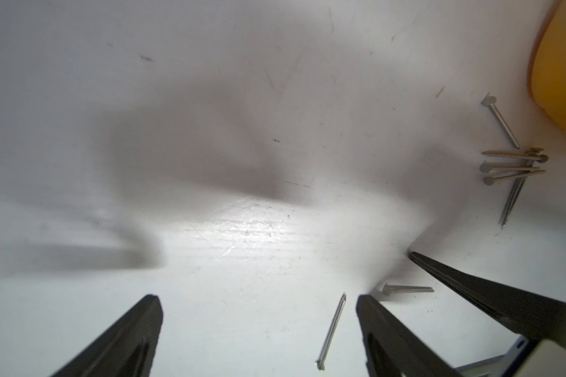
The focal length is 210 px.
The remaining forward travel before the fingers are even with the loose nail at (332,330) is 4.6 cm.
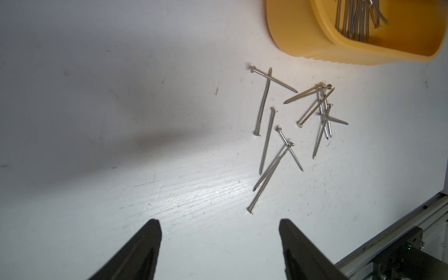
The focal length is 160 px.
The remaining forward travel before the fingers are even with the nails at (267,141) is 10.3 cm.
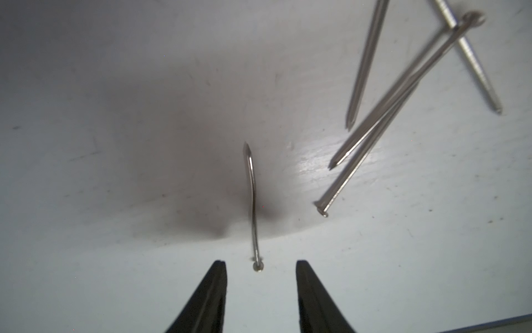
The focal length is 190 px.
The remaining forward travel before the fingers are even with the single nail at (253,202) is 2.0 cm.
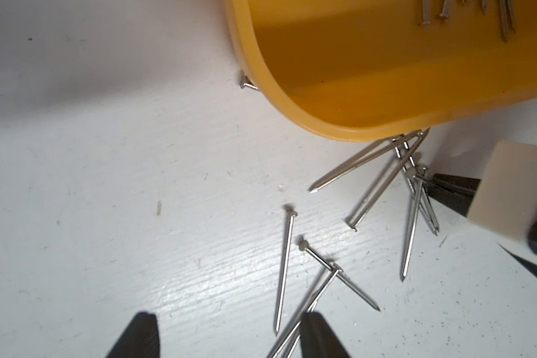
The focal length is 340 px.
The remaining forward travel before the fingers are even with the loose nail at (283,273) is 8.5 cm.
